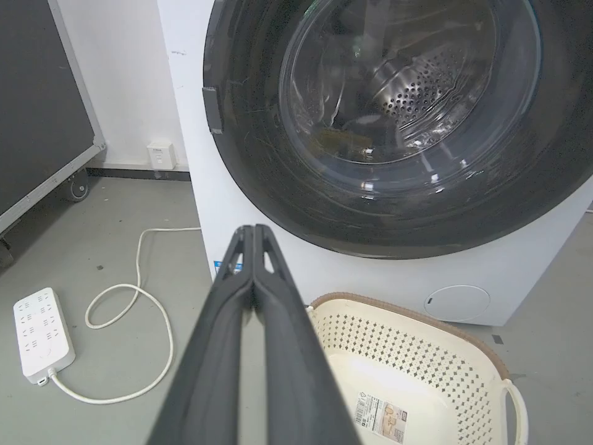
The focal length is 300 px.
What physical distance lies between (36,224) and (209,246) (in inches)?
32.97

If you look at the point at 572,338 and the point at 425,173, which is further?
the point at 572,338

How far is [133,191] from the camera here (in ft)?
3.716

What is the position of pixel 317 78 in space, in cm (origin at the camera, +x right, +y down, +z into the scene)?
(2.9, -20.3, 42.5)

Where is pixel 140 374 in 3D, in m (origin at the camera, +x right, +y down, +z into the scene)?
(-0.313, 0.307, 0.576)

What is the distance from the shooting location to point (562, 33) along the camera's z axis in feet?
1.065

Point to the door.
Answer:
(420, 124)

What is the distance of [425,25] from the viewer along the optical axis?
373 millimetres

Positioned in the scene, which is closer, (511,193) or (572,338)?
(511,193)

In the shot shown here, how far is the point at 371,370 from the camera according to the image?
0.604 m

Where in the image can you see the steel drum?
[420,86]

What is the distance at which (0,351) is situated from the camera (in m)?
0.594

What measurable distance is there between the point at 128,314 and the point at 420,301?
2.143ft

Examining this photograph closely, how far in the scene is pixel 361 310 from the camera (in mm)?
566

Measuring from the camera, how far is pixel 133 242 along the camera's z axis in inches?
35.00

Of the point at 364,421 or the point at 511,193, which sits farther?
the point at 364,421

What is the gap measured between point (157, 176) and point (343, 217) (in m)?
0.987

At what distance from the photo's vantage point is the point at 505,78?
1.287ft

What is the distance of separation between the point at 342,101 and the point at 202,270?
0.564m
